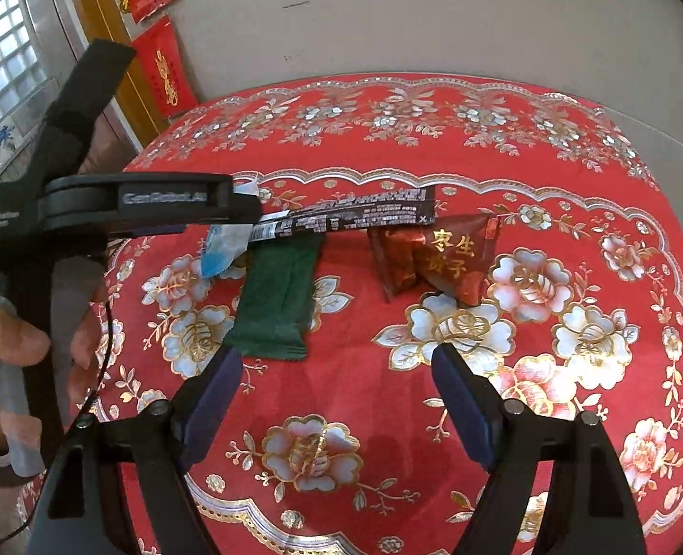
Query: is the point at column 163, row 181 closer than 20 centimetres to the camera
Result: Yes.
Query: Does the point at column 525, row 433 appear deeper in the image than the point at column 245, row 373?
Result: No.
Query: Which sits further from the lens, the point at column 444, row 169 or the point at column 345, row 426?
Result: The point at column 444, row 169.
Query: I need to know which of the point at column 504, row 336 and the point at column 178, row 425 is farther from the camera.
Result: The point at column 504, row 336.
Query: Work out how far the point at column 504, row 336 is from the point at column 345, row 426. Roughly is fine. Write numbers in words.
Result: Ten centimetres.
